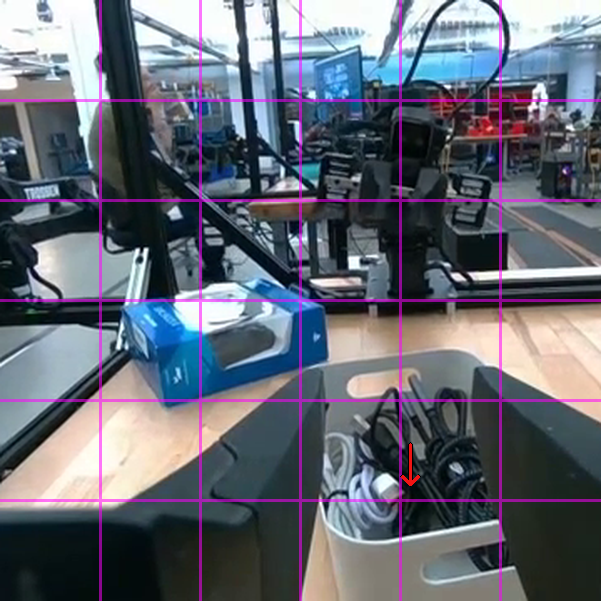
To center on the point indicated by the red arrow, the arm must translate right.
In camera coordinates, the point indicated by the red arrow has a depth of 0.342 m.
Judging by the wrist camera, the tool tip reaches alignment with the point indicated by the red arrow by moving down.
